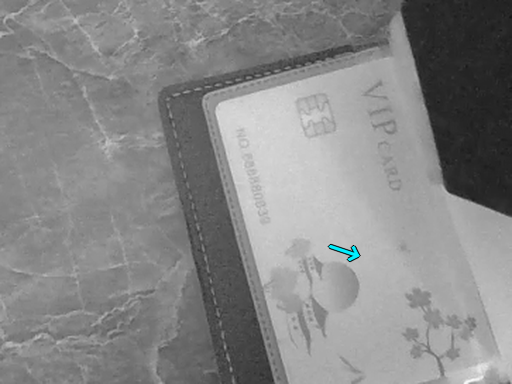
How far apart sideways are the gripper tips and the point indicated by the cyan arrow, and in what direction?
Roughly 1.0 inches right for the point indicated by the cyan arrow.

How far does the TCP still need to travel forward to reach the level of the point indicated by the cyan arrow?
Something like 2.1 inches.

